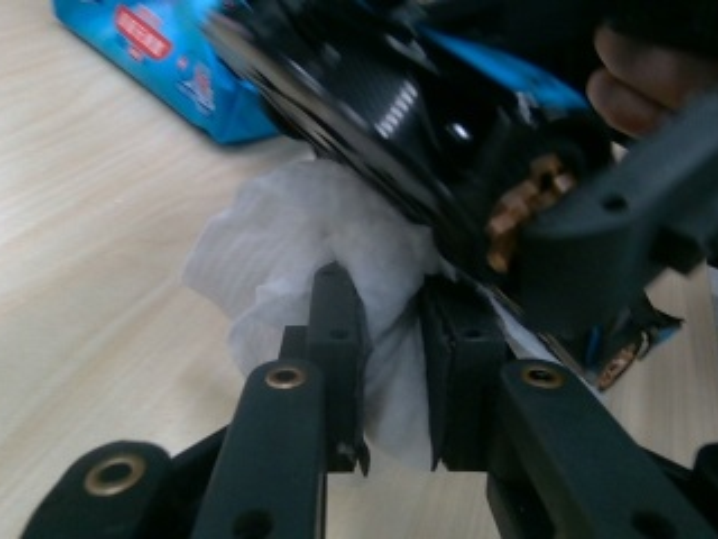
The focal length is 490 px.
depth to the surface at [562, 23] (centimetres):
12.1
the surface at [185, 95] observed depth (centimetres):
25.7
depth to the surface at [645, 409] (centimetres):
20.5
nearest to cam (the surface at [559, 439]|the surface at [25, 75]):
surface at [559, 439]
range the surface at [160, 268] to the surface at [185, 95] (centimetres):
11.4
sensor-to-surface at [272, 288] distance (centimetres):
9.8
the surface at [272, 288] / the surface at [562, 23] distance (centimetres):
9.6
